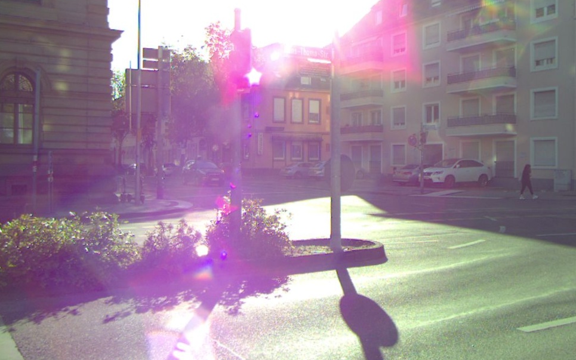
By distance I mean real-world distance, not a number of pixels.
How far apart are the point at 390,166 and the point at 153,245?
103ft

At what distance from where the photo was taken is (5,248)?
6.28 meters

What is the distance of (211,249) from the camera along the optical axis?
28.0ft

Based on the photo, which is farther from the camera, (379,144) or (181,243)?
(379,144)

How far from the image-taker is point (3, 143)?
18463 mm

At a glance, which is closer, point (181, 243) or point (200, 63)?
point (181, 243)

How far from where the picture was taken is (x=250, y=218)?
8.88 m

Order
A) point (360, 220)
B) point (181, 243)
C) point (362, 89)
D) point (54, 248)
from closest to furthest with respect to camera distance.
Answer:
1. point (54, 248)
2. point (181, 243)
3. point (360, 220)
4. point (362, 89)

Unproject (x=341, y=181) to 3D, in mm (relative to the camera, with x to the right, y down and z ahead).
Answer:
(844, 8, 9524)

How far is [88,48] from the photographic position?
19.4m

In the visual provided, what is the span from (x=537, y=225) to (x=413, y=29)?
31.8 metres

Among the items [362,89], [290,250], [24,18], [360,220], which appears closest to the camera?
[290,250]

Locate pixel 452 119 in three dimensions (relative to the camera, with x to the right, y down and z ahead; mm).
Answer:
(10373, -3744, 38289)

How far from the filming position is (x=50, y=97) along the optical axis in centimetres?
1871

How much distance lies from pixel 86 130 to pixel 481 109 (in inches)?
989

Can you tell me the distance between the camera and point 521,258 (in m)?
8.93

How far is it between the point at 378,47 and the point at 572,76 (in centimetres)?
1651

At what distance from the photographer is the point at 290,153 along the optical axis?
57.8 meters

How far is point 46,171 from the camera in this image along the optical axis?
1626 centimetres

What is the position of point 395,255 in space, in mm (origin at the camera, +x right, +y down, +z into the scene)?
(1608, 1085, 9137)

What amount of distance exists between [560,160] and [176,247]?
100ft

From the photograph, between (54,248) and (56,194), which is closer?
(54,248)

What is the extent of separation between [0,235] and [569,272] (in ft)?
23.2
